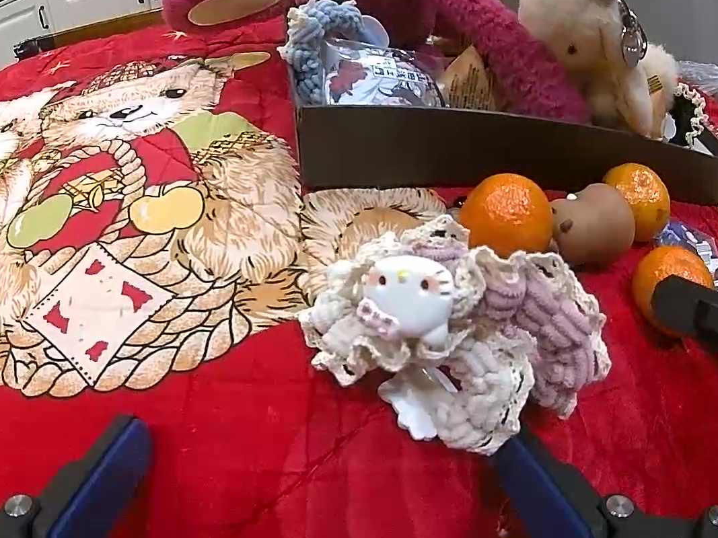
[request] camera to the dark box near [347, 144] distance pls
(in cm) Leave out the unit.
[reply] 15.6
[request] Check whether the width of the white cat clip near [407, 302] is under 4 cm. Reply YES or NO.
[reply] YES
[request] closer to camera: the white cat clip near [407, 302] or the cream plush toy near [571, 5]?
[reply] white cat clip
